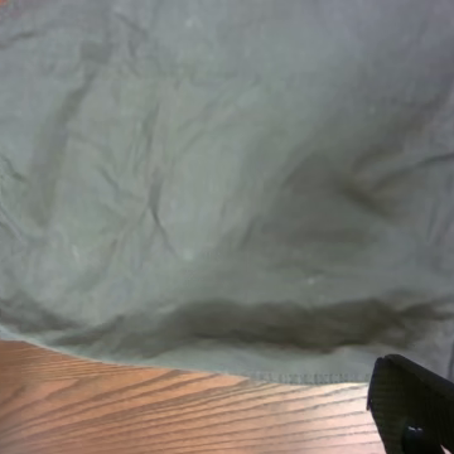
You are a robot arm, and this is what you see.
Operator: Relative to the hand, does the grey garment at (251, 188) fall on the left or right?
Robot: right
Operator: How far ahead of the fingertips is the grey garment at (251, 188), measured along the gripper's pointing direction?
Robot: about 0.187 meters
